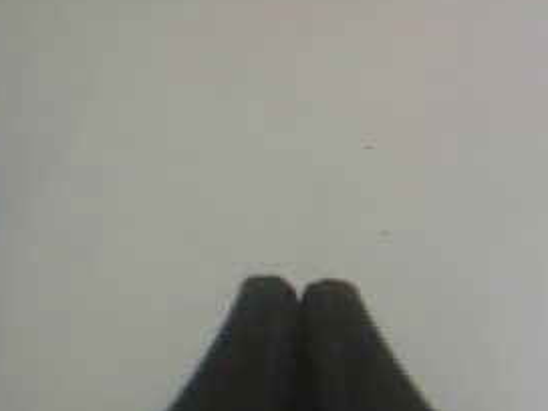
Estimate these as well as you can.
What's the depth of the spot at column 504, row 79 in this frame? Reply in plain English.
=> The spot at column 504, row 79 has a depth from the camera of 43.8 centimeters.
Looking at this photo, is the spot at column 204, row 154 or the spot at column 526, row 3 farther from where the picture was taken? Reply in plain English.
=> Of the spot at column 204, row 154 and the spot at column 526, row 3, the camera is farther from the spot at column 526, row 3.
Depth-wise, the spot at column 178, row 35 or the spot at column 305, row 216: which comes first? Reply in plain English.
=> Between the spot at column 178, row 35 and the spot at column 305, row 216, the lens is nearest to the spot at column 305, row 216.
How much is the distance from the spot at column 405, row 327 to the spot at column 204, row 154? Reply in plain English.
=> Taking depth into account, the spot at column 405, row 327 and the spot at column 204, row 154 are 11.2 centimeters apart.
Need depth of the spot at column 51, row 113 from the camera. Reply in plain English.
=> Seen from the camera, the spot at column 51, row 113 lies at a depth of 40.9 centimeters.
Is the spot at column 405, row 327 more than 20 centimeters from where the picture was taken? Return a boolean.
=> true
What's the length of the vector from the spot at column 305, row 216 to the spot at column 178, row 35? Reply in plain English.
=> The Euclidean distance from the spot at column 305, row 216 to the spot at column 178, row 35 measures 13.4 centimeters.
